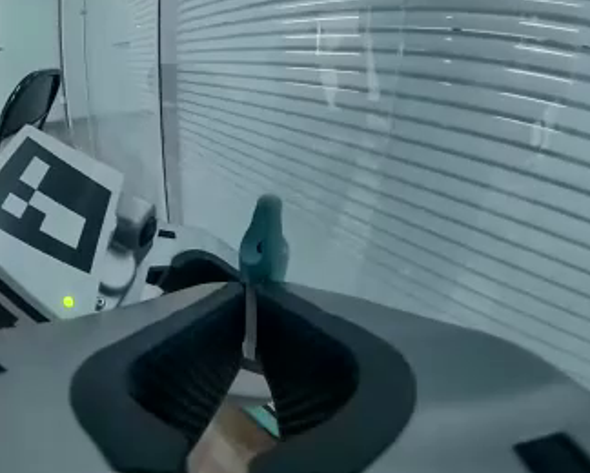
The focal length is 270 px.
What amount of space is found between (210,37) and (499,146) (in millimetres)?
480

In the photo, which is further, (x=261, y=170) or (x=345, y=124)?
(x=261, y=170)

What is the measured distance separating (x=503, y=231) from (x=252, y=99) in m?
0.379

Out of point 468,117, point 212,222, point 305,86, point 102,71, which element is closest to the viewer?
point 468,117

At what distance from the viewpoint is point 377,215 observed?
33.7 cm

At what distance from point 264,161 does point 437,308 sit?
12.62 inches

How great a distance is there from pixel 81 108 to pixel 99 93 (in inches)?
30.00

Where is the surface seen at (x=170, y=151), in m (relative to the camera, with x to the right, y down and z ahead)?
(-0.327, -0.209, 0.648)

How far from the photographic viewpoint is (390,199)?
0.316 m

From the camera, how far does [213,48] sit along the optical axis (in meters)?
0.401

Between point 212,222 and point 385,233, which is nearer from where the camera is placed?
point 385,233

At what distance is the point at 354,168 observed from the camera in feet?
1.087

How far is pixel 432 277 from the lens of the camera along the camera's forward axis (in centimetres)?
32.1

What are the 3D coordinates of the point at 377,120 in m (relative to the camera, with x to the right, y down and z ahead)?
(0.096, -0.123, 0.284)

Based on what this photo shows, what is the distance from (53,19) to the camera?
1.883 metres

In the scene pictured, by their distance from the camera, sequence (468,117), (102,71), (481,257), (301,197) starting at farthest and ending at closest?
(102,71) > (301,197) > (481,257) > (468,117)

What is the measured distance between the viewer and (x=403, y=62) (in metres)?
0.236

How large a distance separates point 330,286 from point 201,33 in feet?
1.685

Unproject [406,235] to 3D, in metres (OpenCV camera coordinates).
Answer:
(0.130, 0.003, 0.323)

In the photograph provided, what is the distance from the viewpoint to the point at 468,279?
0.957 feet

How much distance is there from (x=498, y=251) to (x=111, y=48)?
4.017 ft

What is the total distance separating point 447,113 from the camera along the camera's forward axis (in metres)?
0.235

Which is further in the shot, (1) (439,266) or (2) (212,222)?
(2) (212,222)
